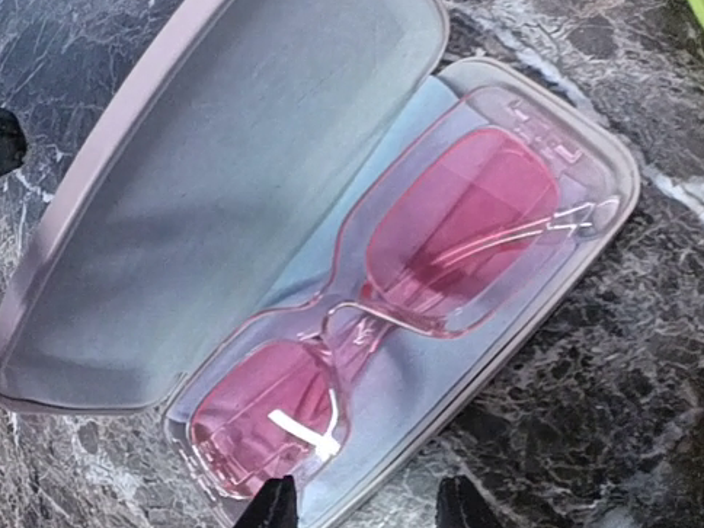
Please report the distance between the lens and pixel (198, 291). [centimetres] The camera is 14.2 cm from pixel (198, 291).
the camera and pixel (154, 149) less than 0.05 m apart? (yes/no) no
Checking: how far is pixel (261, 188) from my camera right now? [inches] It's 5.3 in away.
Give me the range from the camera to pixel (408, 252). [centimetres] It's 13.5 cm away.
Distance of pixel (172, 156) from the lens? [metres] That's 0.107 m.
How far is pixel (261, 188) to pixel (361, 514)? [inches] About 4.0 in apart.
